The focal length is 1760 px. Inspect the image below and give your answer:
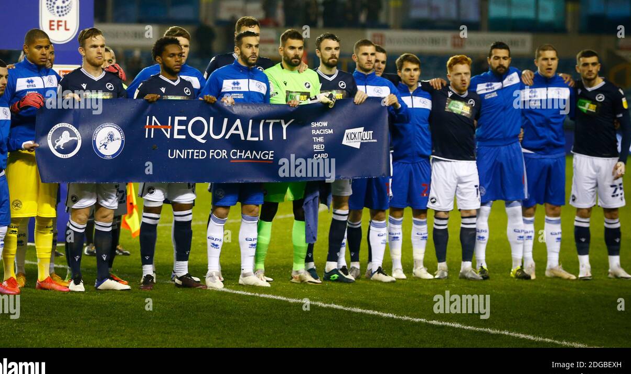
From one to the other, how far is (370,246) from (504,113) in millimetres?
1877

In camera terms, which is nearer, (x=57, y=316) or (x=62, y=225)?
(x=57, y=316)

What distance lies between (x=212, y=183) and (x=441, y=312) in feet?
8.59

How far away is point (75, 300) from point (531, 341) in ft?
13.0

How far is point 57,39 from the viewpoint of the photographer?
67.8 feet

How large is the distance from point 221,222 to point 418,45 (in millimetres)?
47247

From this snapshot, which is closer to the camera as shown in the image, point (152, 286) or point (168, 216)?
point (152, 286)

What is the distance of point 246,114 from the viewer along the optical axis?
49.6ft

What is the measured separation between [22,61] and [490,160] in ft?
16.2

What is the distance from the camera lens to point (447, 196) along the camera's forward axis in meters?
17.3

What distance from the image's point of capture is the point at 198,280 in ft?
51.2

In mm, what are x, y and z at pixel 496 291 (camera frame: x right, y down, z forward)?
(1649, 949, 15966)

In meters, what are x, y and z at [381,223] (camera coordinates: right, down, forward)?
(0.64, 0.35, 17.11)

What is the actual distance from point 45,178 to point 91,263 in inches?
166

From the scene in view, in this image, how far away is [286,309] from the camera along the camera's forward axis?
45.1ft

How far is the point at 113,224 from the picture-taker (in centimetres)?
1743

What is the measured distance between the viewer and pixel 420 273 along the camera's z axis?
17.3m

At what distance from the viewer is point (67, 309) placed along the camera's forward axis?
1326cm

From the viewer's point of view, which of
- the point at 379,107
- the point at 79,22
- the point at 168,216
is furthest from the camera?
the point at 168,216

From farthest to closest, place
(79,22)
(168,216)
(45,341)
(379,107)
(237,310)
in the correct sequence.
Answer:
(168,216) > (79,22) > (379,107) > (237,310) > (45,341)

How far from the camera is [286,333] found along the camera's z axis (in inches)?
476

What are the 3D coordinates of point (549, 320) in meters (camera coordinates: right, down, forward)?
(1.79, 1.02, 13.42)

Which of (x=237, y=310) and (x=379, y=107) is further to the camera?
(x=379, y=107)
